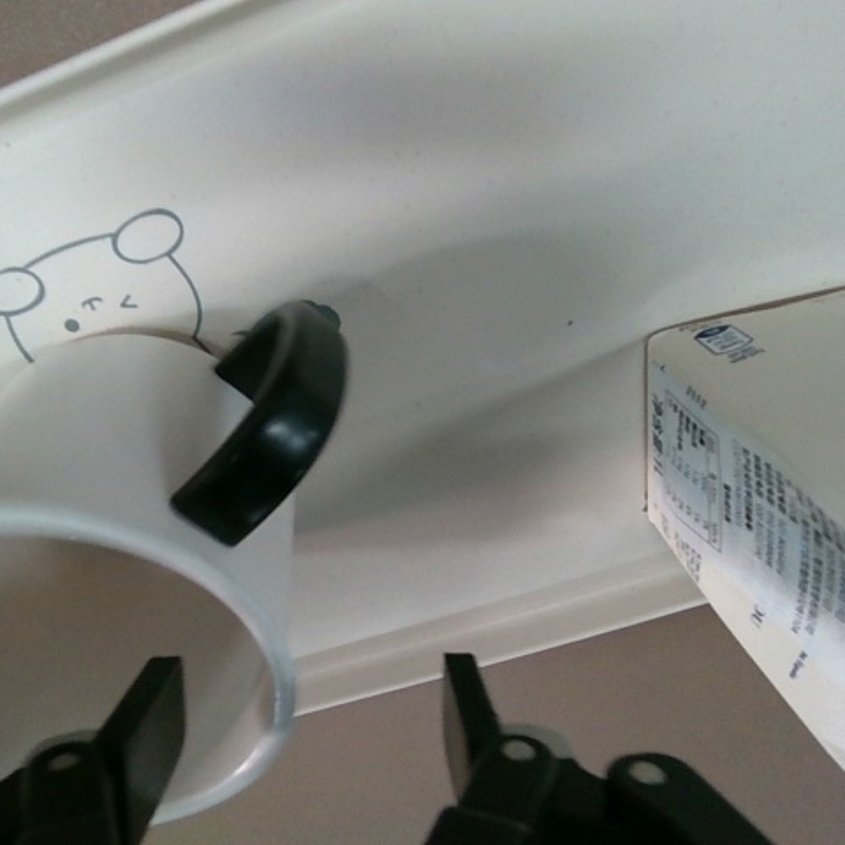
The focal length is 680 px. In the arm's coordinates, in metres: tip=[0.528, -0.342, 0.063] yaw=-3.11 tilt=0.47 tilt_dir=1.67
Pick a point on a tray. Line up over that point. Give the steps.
Tray: at (514, 189)
Where the gripper would land: (316, 507)
Offset right in the picture ≈ 0.056 m
Offset up in the picture ≈ 0.098 m
Picture right, in the arm's axes = (cos(yaw), sin(yaw)) = (cos(-3.11), sin(-3.11)) = (-1.000, -0.032)
Picture up, in the arm's axes = (-sin(yaw), cos(yaw)) = (0.032, -1.000)
Move = offset right * picture right + offset up * picture up = 0.056 * (-1.000, -0.032) + 0.098 * (0.032, -1.000) = (-0.053, -0.100) m
New position = tip + move = (0.528, -0.342) + (-0.053, -0.100) = (0.475, -0.442) m
Length of the move = sqrt((-0.053)^2 + (-0.100)^2) = 0.113 m
Lined up before moving (within 0.02 m)? 0.113 >= 0.02, so no
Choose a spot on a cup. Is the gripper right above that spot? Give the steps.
Cup: at (102, 527)
Where the gripper would land: (316, 507)
Offset right in the picture ≈ -0.031 m
Offset up in the picture ≈ 0.067 m (measured in the arm's xy plane; from this camera angle, the point appears below the landing spot)
Picture right, in the arm's axes = (cos(yaw), sin(yaw)) = (cos(-3.11), sin(-3.11)) = (-1.000, -0.032)
Picture up, in the arm's axes = (-sin(yaw), cos(yaw)) = (0.032, -1.000)
Move = offset right * picture right + offset up * picture up = -0.031 * (-1.000, -0.032) + 0.067 * (0.032, -1.000) = (0.033, -0.066) m
New position = tip + move = (0.528, -0.342) + (0.033, -0.066) = (0.561, -0.408) m
Length of the move = sqrt(0.033^2 + (-0.066)^2) = 0.074 m
Lined up (within 0.02 m)? 0.074 >= 0.02, so no
